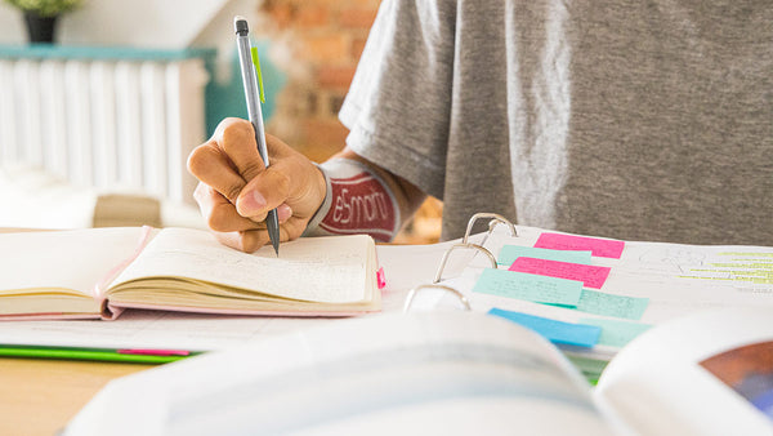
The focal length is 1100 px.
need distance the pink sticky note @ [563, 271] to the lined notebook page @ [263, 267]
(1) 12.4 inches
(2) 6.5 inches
2
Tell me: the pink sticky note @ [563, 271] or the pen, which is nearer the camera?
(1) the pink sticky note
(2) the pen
1
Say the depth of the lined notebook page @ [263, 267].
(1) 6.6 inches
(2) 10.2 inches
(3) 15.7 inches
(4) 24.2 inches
4
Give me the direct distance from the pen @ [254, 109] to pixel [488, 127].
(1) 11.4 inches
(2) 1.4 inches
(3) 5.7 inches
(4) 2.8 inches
1
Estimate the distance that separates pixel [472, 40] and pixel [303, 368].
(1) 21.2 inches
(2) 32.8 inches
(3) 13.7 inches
1
